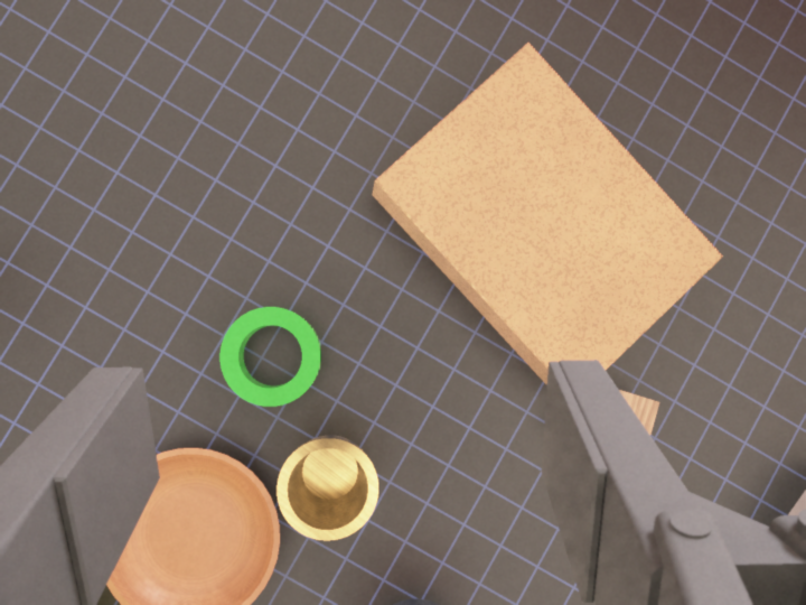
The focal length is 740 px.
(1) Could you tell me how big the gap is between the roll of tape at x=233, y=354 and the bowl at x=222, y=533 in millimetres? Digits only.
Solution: 28
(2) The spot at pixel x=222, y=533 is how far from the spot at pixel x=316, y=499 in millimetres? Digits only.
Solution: 52
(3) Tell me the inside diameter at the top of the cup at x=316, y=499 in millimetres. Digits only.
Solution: 37
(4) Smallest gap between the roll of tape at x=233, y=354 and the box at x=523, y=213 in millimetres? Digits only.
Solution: 72
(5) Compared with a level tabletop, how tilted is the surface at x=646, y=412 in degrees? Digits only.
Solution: 0
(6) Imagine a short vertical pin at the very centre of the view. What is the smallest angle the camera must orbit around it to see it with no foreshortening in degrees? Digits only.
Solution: 85
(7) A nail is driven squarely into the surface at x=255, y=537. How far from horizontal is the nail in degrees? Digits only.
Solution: 55
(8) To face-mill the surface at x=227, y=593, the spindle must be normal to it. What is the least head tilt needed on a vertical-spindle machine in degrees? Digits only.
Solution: 42
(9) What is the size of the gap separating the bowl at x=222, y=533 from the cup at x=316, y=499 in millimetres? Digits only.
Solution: 10
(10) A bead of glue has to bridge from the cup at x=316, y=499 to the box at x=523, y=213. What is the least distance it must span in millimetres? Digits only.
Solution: 93
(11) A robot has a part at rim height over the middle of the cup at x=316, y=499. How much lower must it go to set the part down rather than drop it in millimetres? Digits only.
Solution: 45
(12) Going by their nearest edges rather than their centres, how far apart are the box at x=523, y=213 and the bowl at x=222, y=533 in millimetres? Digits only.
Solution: 142
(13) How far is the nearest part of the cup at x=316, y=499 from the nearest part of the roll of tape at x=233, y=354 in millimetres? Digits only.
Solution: 21
